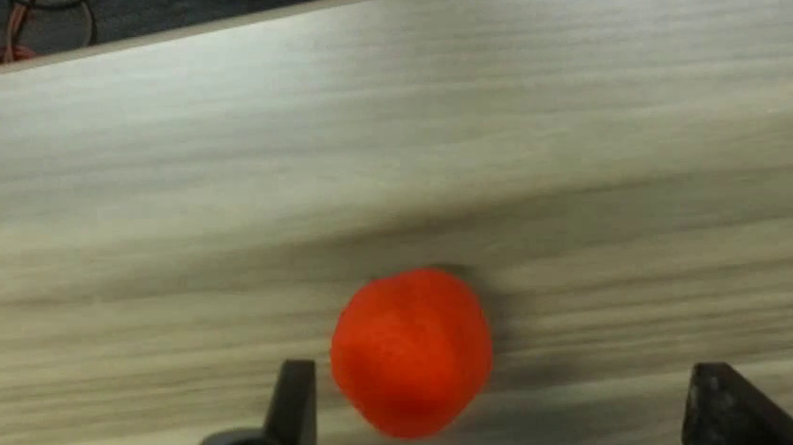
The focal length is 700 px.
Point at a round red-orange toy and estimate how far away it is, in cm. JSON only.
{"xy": [413, 332], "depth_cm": 17.2}
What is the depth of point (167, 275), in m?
0.215
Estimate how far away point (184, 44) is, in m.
0.198
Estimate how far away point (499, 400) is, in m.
0.219
